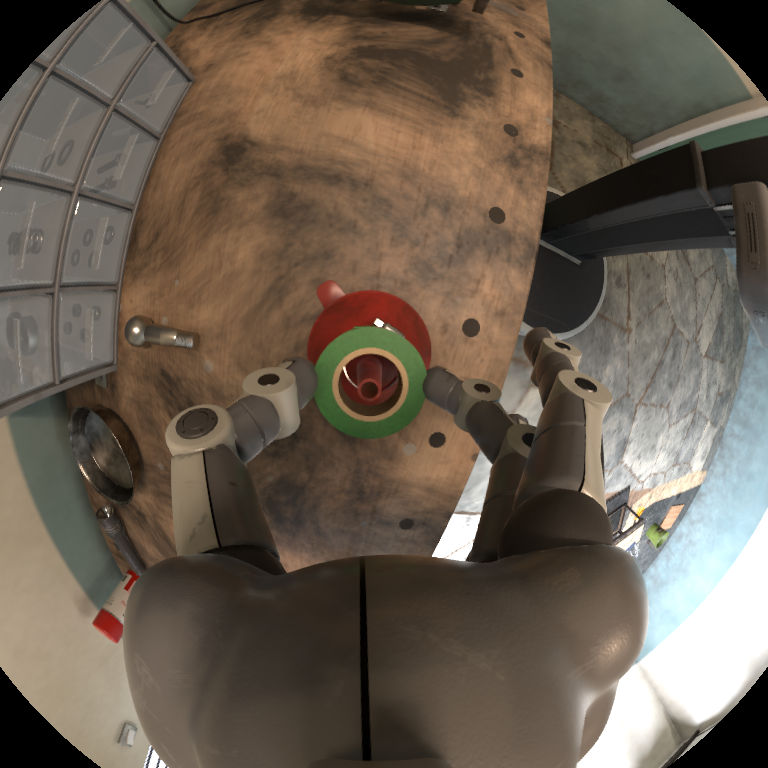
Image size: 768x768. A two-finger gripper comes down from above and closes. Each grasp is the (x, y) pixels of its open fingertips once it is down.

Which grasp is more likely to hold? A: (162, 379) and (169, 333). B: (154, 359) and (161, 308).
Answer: B

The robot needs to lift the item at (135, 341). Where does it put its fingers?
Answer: [[163, 355], [170, 314]]

